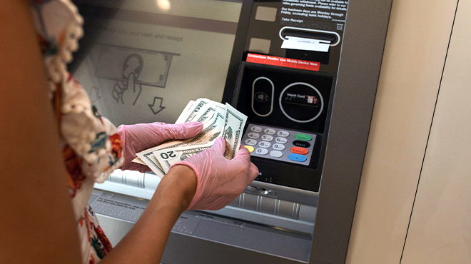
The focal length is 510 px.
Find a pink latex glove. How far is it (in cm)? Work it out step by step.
Position in the image: (219, 176)
Endpoints: (186, 209), (248, 152)
Span in pixels = sqrt((248 - 186)^2 + (209 - 152)^2) = 84 px
Actual span: about 10.6 cm
Distance = focal length * actual span / span in pixels = 510 * 10.6 / 84 = 64.4 cm
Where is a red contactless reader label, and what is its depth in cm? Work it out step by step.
Position in the image: (283, 62)
Endpoints: (247, 57), (319, 66)
Span in pixels = sqrt((319 - 247)^2 + (66 - 57)^2) = 73 px
Actual span: about 10.8 cm
Distance = focal length * actual span / span in pixels = 510 * 10.8 / 73 = 75.5 cm
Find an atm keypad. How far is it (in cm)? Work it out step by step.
Position in the image: (279, 143)
Endpoints: (242, 136), (312, 150)
Span in pixels = sqrt((312 - 242)^2 + (150 - 136)^2) = 71 px
Actual span: about 10.3 cm
Distance = focal length * actual span / span in pixels = 510 * 10.3 / 71 = 74.0 cm
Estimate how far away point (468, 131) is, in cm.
60.5
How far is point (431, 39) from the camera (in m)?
0.599
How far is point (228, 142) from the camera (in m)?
0.714
